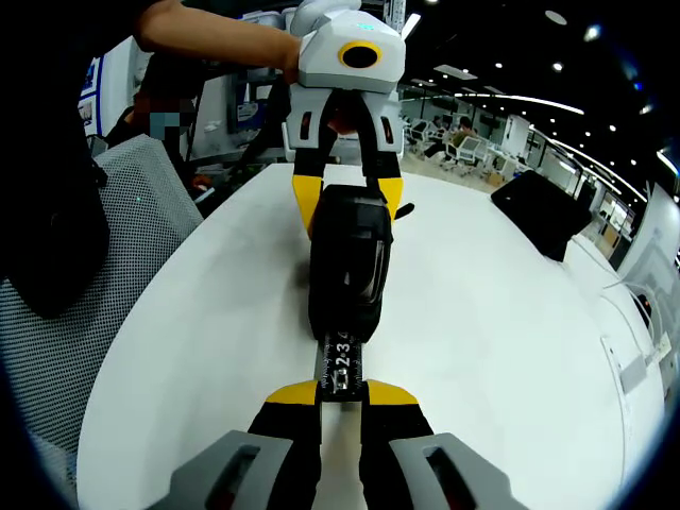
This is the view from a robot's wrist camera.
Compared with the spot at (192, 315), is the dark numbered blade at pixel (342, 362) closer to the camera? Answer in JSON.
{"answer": true}
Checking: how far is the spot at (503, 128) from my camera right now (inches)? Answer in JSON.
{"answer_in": 130.7}
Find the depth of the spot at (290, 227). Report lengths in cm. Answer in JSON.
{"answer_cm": 26.2}
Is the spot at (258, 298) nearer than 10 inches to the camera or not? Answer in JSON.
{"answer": true}
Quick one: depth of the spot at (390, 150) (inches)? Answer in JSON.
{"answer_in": 6.1}
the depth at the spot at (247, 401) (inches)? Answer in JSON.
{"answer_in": 4.5}
